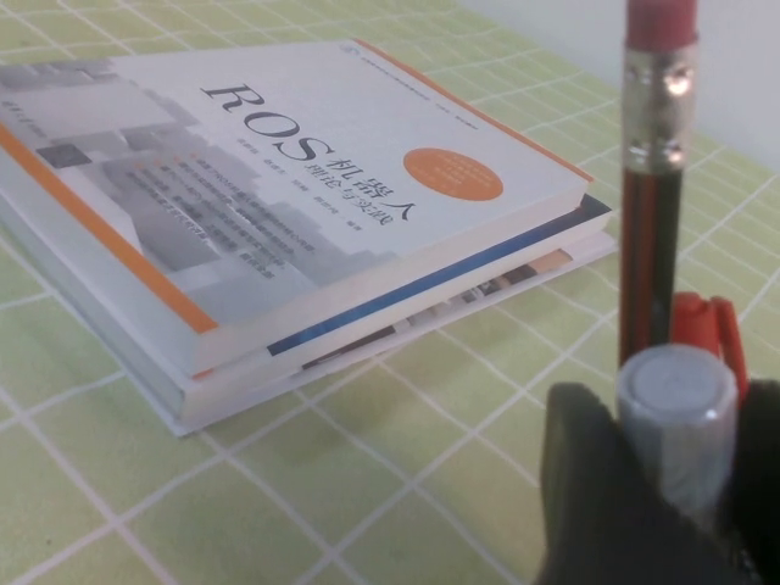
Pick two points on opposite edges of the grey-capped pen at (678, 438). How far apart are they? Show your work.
Actual size ≈ 1.3 cm
Edges: (628, 438), (735, 438)
Size in the image = 735 − 628 = 107 px
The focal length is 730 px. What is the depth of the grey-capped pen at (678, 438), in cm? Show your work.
Depth = focal length × actual size / size in the image = 730 × 1.3 / 107 = 8.9 cm
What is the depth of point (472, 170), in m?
0.38
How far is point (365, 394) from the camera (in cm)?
27.9
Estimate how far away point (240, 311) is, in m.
0.24
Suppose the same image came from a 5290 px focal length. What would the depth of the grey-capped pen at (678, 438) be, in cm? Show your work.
Depth = focal length × actual size / size in the image = 5290 × 1.3 / 107 = 64.3 cm
